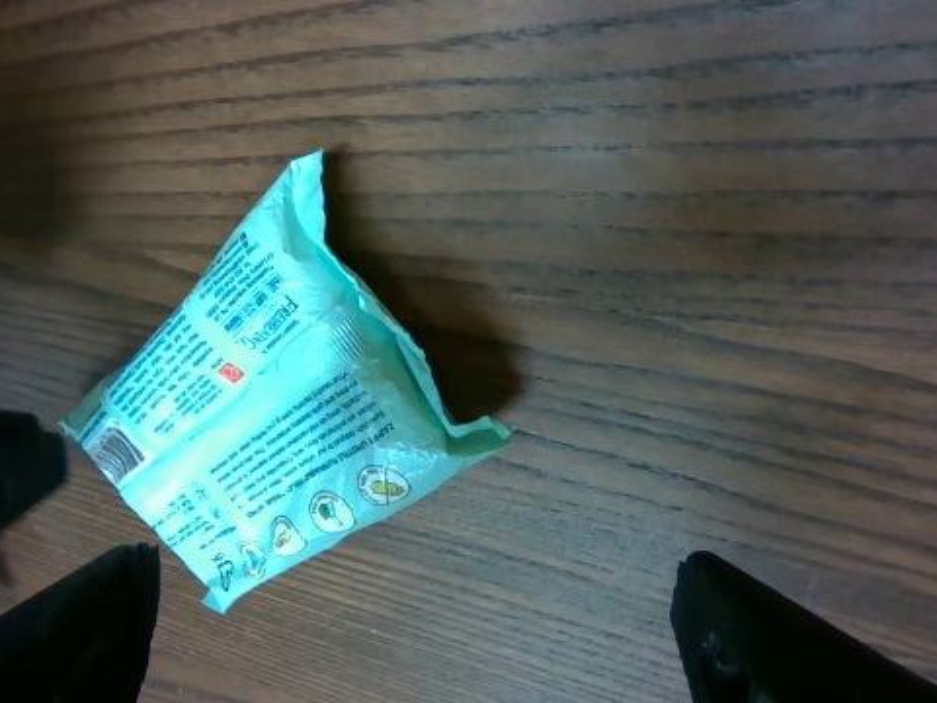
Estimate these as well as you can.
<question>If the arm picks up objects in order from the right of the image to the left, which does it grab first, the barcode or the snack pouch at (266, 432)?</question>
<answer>the snack pouch</answer>
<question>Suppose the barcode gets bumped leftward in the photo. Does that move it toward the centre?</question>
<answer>no</answer>
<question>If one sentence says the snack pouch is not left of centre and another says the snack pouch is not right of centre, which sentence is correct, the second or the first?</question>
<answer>the second</answer>
